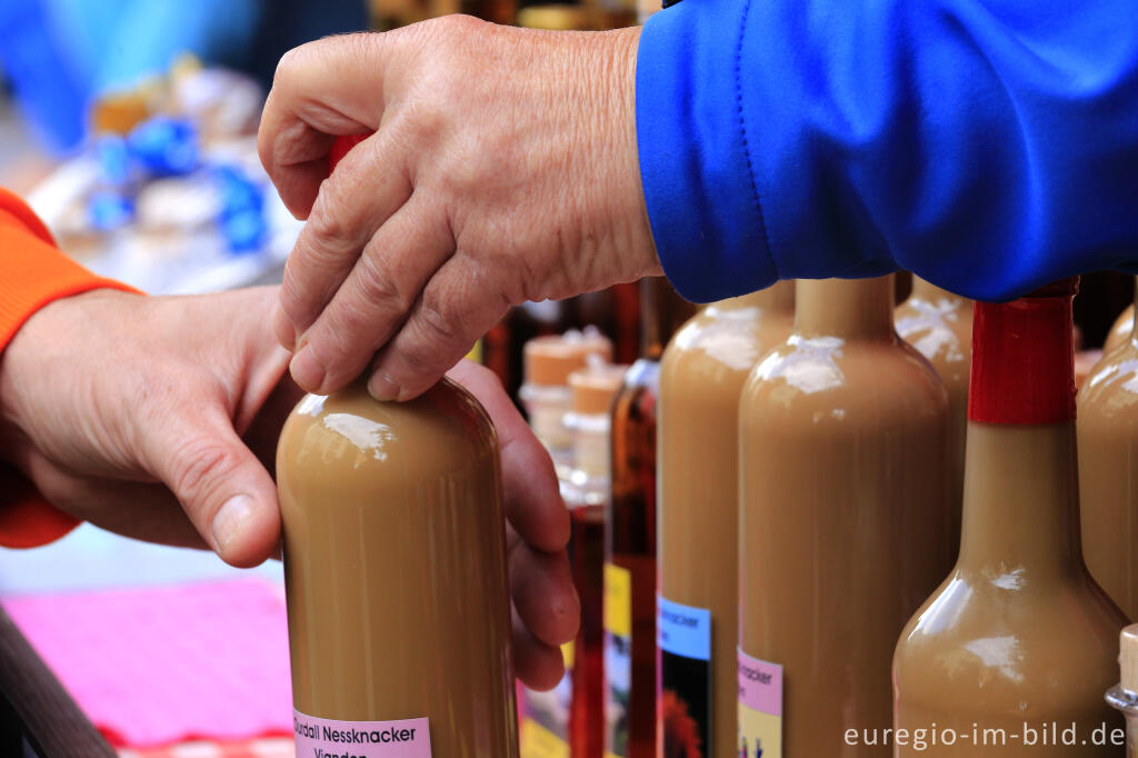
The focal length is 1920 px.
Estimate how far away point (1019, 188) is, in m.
0.605
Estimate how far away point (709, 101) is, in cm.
62.8
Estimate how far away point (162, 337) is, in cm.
88.3
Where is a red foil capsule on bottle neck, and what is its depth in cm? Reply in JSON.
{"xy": [1025, 359], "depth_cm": 62.1}
